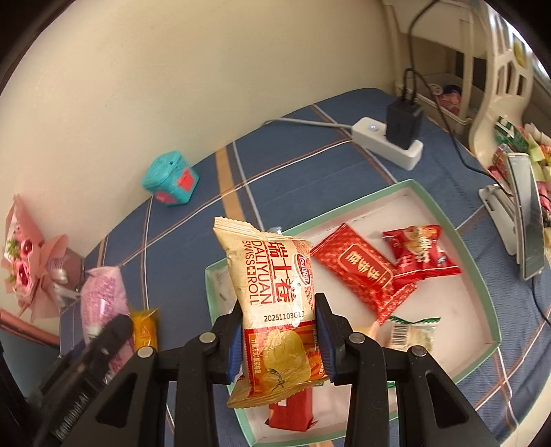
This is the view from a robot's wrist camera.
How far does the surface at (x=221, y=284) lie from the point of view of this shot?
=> roughly 9.9 inches
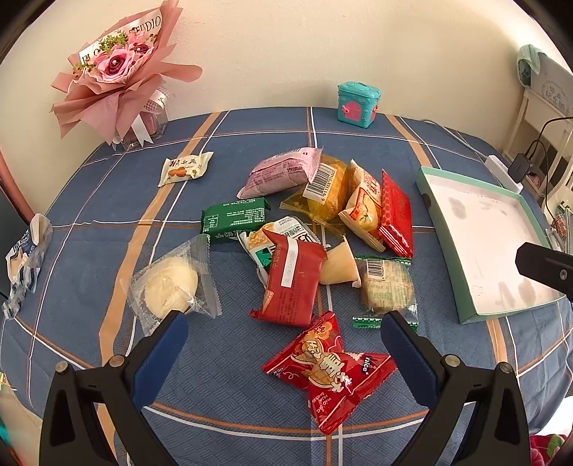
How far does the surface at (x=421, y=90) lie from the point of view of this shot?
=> roughly 16.8 inches
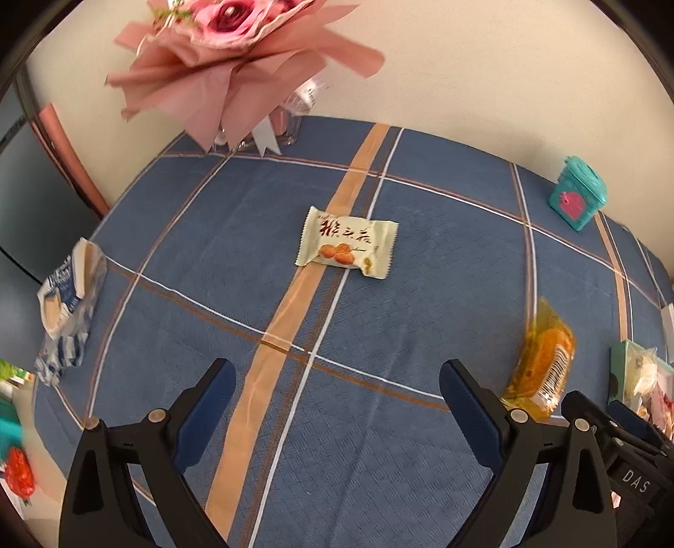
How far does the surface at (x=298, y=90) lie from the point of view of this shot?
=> roughly 8.6 inches
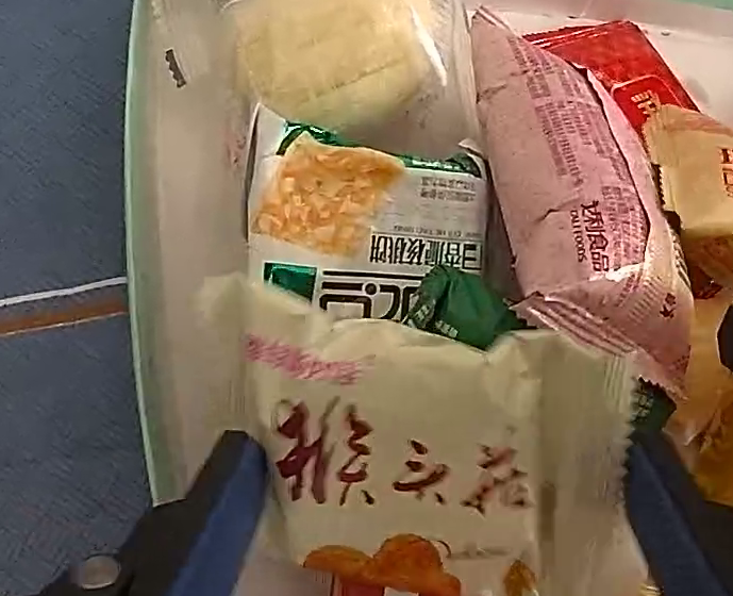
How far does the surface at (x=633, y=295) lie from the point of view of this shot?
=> roughly 5.2 inches
